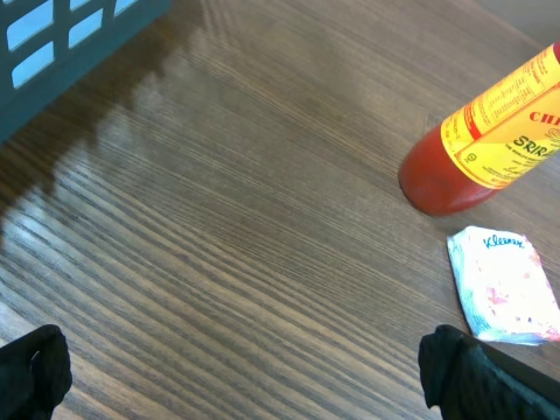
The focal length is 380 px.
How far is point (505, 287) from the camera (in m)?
0.24
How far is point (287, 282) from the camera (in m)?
0.22
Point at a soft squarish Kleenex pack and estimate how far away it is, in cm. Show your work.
Position in the image: (510, 307)
Edge pixels: (484, 229), (522, 343)
Apparent size = √((522 - 484)² + (343 - 229)²) = 120 px
True size ≈ 7.5 cm
Depth = focal length · true size / apparent size = 380 · 7.5 / 120 = 23.8 cm
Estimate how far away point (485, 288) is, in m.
0.24
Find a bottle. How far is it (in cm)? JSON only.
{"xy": [559, 93], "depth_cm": 19.1}
